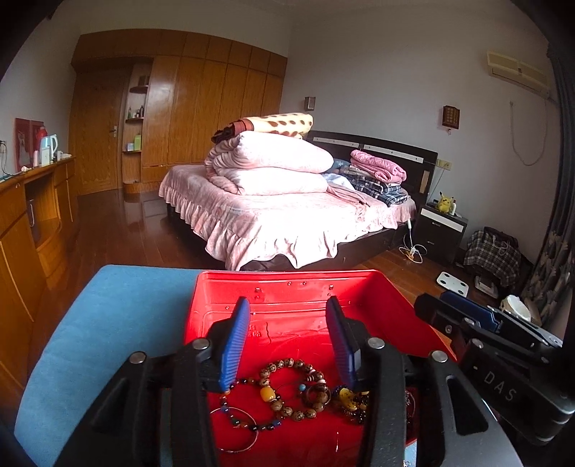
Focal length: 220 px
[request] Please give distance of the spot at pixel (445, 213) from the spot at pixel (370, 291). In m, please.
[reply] Roughly 1.882 meters.
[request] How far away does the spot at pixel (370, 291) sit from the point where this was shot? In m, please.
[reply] Around 0.304 meters.
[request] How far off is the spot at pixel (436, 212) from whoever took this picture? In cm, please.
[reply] Approximately 166.3 centimeters.
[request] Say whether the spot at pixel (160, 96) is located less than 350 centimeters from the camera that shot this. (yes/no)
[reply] Yes
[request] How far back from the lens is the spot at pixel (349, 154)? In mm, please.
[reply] Its depth is about 2595 millimeters.
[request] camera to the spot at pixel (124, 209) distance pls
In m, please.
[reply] Roughly 2.014 meters from the viewpoint.
